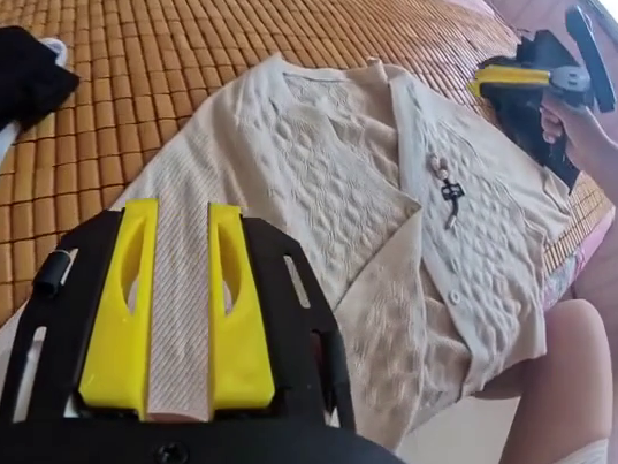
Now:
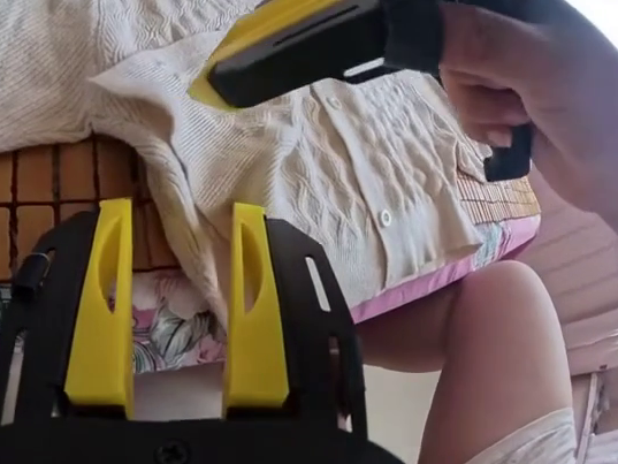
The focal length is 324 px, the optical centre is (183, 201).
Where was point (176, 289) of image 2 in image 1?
hidden
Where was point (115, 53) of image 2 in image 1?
hidden
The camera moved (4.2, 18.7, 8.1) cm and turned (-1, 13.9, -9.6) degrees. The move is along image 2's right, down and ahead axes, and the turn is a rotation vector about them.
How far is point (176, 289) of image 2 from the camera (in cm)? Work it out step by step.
In image 1: hidden, so can't triangulate
Depth by eye ≈ 19.4 cm
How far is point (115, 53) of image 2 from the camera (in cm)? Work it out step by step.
In image 1: hidden, so can't triangulate
Depth by eye ≈ 19.9 cm
